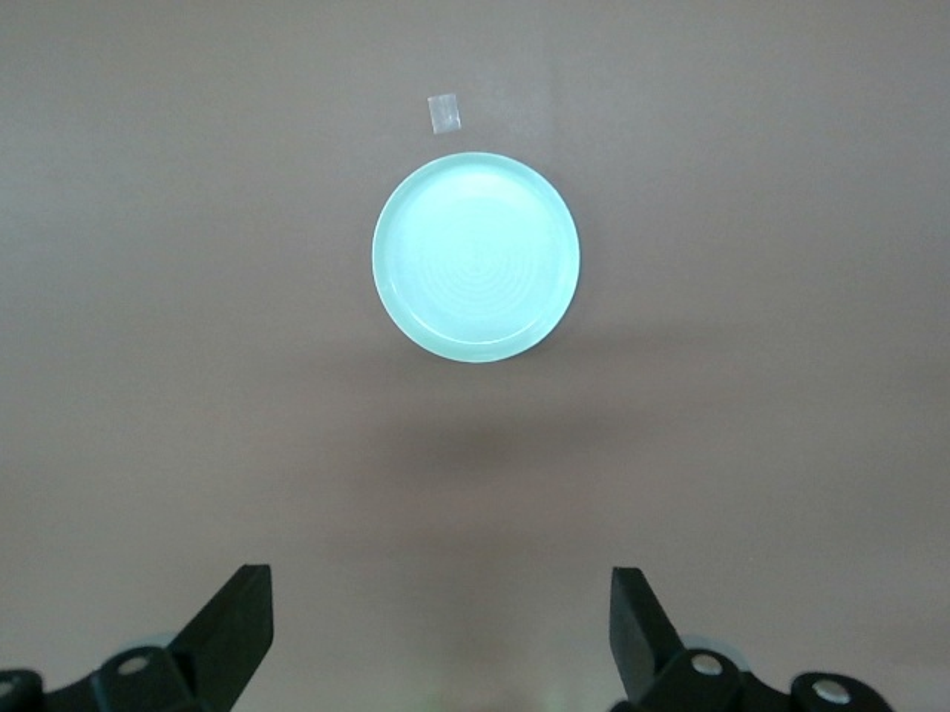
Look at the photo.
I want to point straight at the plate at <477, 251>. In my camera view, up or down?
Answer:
up
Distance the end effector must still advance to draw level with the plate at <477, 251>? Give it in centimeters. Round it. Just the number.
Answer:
37
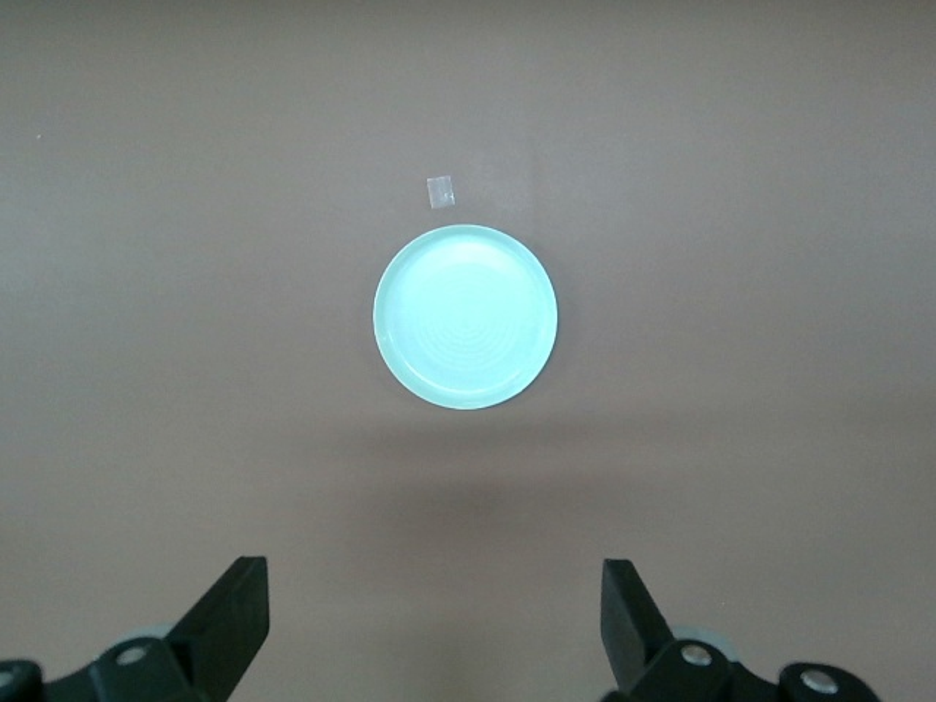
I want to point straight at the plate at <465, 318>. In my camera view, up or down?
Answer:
up
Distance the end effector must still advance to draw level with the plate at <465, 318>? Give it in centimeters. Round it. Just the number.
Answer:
42
